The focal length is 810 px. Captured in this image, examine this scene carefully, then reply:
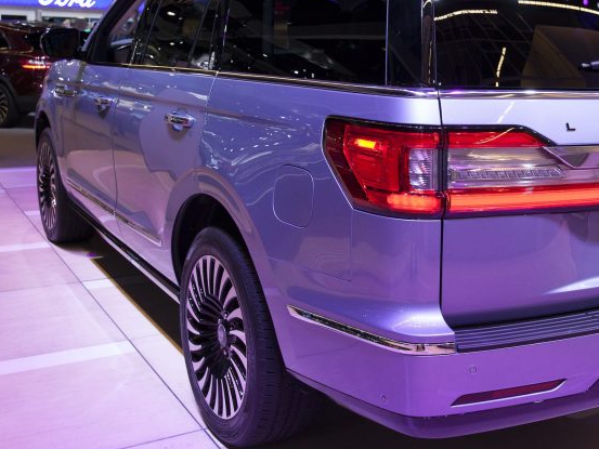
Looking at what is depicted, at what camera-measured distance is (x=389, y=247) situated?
6.57 ft

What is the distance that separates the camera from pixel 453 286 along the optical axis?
2011 mm

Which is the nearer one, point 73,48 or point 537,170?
point 537,170

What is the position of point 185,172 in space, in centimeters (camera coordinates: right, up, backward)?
(-42, 19, -301)

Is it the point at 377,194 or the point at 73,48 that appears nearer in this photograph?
the point at 377,194

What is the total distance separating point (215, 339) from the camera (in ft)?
9.89

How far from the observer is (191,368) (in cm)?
316

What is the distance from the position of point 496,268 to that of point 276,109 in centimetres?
83

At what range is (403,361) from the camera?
1.99 m

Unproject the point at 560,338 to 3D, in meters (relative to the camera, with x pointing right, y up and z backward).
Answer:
(0.67, -0.29, -2.08)

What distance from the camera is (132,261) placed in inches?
156

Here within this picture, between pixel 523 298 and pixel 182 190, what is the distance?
4.73 feet

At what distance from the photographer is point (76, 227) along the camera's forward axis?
5538mm

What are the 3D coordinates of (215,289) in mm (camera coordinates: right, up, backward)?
(-295, -227, -2893)

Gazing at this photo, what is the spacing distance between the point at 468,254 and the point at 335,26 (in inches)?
31.5

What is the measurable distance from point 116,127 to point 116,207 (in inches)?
16.1

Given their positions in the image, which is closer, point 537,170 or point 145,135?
point 537,170

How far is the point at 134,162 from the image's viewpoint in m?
3.60

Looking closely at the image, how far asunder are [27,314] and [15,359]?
2.10 ft

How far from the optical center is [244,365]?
107 inches

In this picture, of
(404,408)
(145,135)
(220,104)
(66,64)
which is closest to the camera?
(404,408)

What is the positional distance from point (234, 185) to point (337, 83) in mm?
545

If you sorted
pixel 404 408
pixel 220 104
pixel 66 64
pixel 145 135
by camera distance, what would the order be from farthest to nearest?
pixel 66 64 → pixel 145 135 → pixel 220 104 → pixel 404 408
